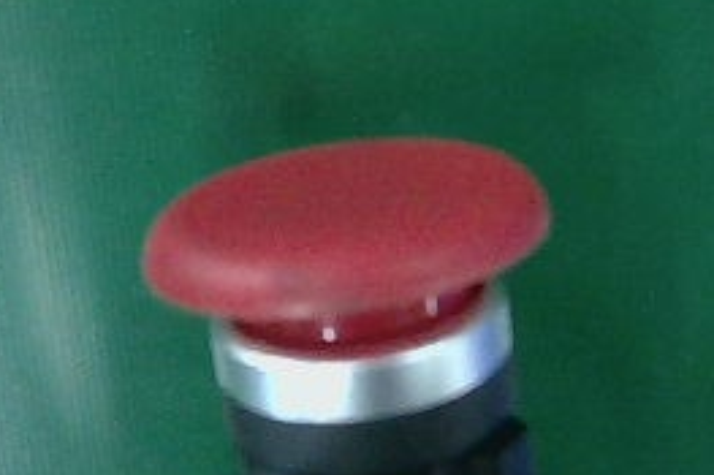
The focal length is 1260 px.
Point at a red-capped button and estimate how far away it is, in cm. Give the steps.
Location: (343, 245)
Opposite edges: (144, 267), (547, 226)
Span in the image = √((547 - 144)² + (267 - 226)²) = 405 px
True span ≈ 4.2 cm
Depth = focal length · true span / span in the image = 1260 · 4.2 / 405 = 13.1 cm
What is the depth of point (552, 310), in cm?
16.2
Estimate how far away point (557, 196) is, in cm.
15.8
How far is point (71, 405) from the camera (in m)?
0.163
